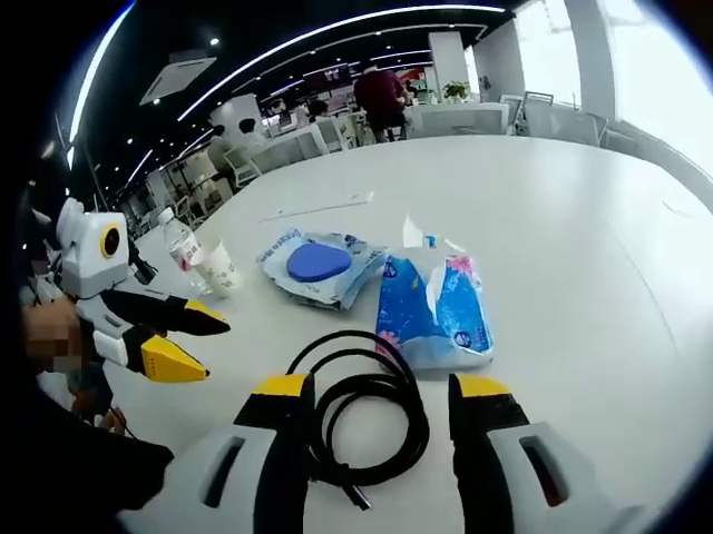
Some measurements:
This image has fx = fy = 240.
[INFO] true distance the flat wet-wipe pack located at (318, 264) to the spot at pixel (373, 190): 276 millimetres
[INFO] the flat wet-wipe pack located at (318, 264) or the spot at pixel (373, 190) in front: The flat wet-wipe pack located at (318, 264)
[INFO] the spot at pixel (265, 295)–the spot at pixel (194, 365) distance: 230 millimetres
